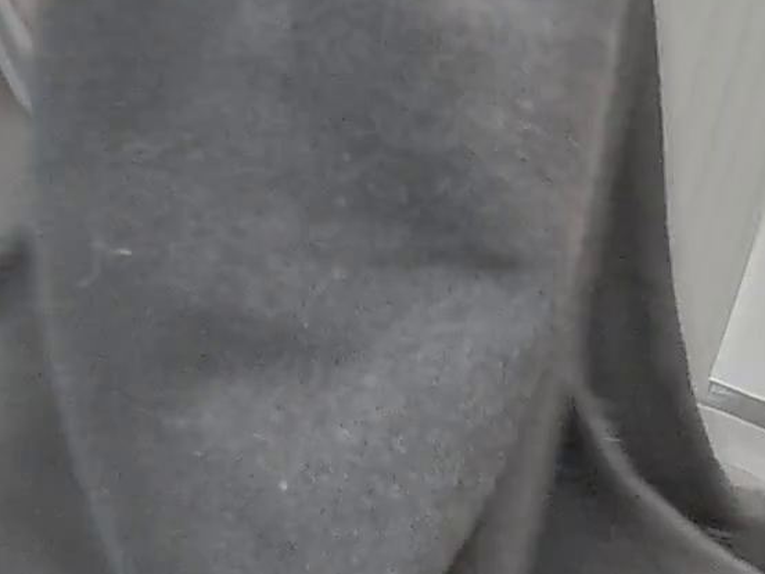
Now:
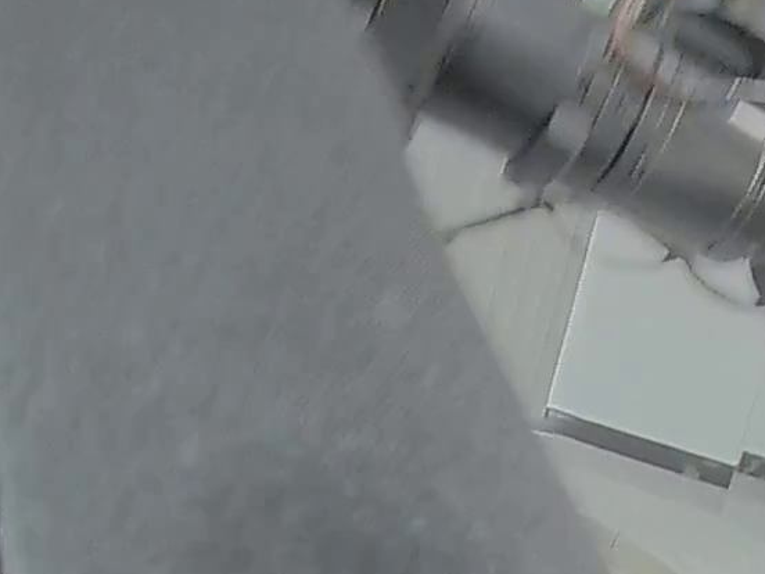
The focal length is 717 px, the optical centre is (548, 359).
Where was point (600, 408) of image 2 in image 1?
[763, 381]
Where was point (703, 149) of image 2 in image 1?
moved
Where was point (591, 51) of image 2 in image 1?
moved
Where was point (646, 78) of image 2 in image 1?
moved
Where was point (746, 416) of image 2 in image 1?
out of view
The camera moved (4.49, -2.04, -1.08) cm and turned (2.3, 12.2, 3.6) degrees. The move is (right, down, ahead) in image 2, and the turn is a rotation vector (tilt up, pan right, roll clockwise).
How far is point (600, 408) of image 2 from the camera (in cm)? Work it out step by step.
In image 1: (763, 381)
Lens distortion: small
Corrected for the turn = (763, 381) rotated by (-2.3, -12.2, -3.6) degrees = (606, 400)
Parallax in y = 400 - 408 = -8 px, too small to triangulate
Estimated depth ~ 258.3 cm
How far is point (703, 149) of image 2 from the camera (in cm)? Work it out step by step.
In image 1: it moved, so can't triangulate
Estimated depth ~ 20.7 cm
